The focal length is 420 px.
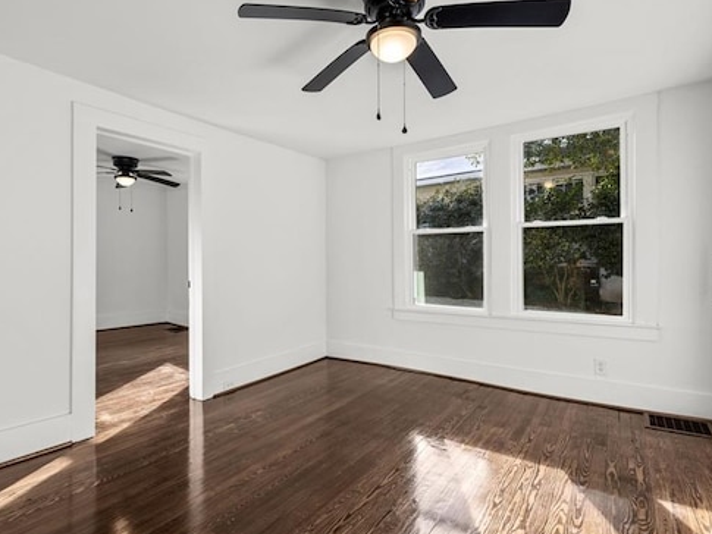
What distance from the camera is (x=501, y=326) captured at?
13.8ft

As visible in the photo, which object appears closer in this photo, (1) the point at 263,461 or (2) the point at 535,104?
(1) the point at 263,461

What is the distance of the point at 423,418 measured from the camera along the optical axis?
3350 mm

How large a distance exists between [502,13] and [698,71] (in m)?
2.20

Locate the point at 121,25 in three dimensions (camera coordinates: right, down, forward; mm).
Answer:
(-1267, -1298, 2152)

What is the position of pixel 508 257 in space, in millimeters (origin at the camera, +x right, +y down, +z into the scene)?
(1434, -94, 4161)

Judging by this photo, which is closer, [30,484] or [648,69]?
[30,484]

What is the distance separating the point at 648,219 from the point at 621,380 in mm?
1316

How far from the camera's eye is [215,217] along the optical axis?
3.85 meters

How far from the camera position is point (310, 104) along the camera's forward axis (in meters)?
3.41

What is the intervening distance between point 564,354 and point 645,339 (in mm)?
598

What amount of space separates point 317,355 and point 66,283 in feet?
9.90

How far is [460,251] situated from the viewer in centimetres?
453

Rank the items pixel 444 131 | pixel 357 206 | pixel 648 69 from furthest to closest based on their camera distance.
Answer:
pixel 357 206 → pixel 444 131 → pixel 648 69

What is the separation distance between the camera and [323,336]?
17.4ft

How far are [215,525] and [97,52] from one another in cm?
270

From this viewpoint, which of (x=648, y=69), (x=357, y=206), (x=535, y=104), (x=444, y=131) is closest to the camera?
(x=648, y=69)

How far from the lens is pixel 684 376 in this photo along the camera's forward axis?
3445mm

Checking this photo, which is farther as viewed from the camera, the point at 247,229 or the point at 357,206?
the point at 357,206

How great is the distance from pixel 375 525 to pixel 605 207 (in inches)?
125

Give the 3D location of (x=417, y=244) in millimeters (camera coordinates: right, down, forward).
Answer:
(673, -260, 4832)

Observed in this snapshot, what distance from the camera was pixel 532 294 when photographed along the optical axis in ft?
13.5

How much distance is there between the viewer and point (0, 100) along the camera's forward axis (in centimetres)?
240
